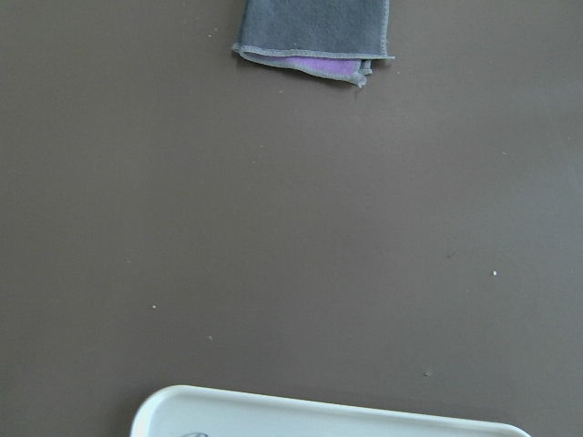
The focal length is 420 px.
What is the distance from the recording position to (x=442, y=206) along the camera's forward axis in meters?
0.35

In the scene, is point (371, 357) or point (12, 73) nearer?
point (371, 357)

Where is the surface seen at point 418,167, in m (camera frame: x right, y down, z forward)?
(0.107, -0.043, 0.358)

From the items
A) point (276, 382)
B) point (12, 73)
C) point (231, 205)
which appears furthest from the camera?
point (12, 73)

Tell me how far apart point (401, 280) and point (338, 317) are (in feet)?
0.19

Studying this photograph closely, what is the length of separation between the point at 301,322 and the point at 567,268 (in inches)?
8.67

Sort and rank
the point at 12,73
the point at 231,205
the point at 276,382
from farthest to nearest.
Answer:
the point at 12,73 → the point at 231,205 → the point at 276,382

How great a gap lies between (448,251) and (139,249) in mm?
254

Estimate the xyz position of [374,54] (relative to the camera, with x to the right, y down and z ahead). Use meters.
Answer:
(0.072, -0.143, 0.368)

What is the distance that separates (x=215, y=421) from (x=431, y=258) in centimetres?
21.2

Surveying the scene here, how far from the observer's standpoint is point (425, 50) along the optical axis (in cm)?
37.6

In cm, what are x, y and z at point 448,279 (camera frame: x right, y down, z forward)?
(12.6, 5.0, 34.1)

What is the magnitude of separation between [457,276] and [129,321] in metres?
0.27

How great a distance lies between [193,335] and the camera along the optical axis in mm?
335

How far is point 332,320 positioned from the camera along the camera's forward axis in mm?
336

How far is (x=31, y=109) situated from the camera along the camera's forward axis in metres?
0.37

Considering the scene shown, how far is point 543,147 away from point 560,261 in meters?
0.10

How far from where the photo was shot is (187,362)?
0.33m

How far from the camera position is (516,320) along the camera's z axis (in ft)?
1.10

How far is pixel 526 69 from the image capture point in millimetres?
373

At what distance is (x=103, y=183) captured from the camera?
357 mm

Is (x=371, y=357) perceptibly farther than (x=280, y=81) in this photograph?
No

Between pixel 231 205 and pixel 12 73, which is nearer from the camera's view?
pixel 231 205
